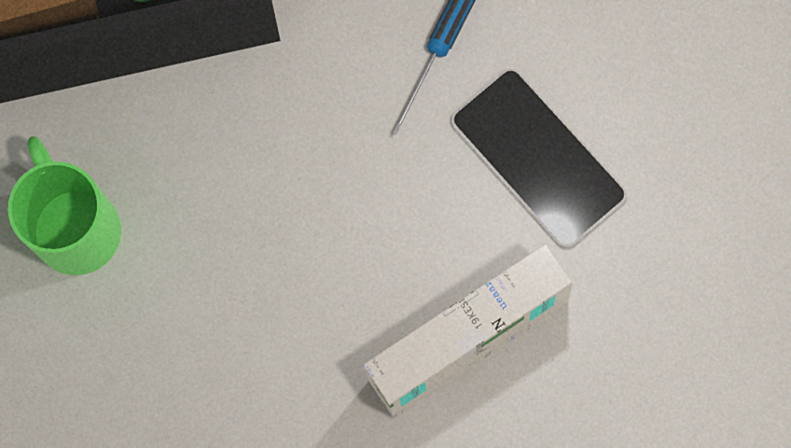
**Question:** Give the depth of point [220, 51] relative to the camera. Give it in m.
**Answer:** Around 1.78 metres.

**Question:** Let me know whether the box seen at [469, 330] is farther from the camera than 4 metres. Yes or no?
**Answer:** No.

**Question:** How far is the mug seen at [63, 215] from me, looking through this camera in m?
**Answer:** Around 1.76 metres.

**Question:** How much is the distance from the phone seen at [538, 158] to the mug seen at [63, 215] in m?
**Answer:** Around 0.41 metres.

**Question:** Estimate the real-world distance between the box seen at [469, 330] and point [220, 51]. Give it in m.
**Answer:** Around 0.35 metres.

